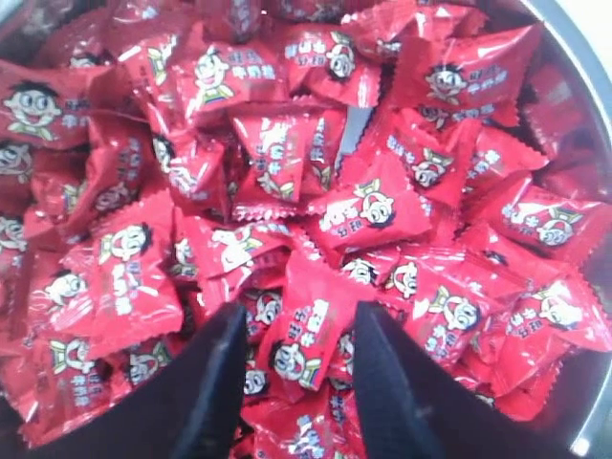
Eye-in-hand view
Ranking the spot at 233,255 and the spot at 402,158 by distance from the camera, which comes out farther?
a: the spot at 402,158
b: the spot at 233,255
a
what is distance of the spot at 30,122 to the camera
a: 0.129 metres
b: 0.075 metres
a
How far does the spot at 462,307 lie from the point of view of this shot?
a: 0.294 metres
b: 0.153 metres
b
Which has the lower depth value, the spot at 406,273 or the spot at 114,420?
a: the spot at 406,273
b: the spot at 114,420
b
Guess how far the spot at 377,308 is from the lens.
a: 0.063 metres
b: 0.111 metres
b
distance from the spot at 30,122 to the spot at 406,273?
a: 0.048 metres
b: 0.078 metres
c: 0.126 metres
c
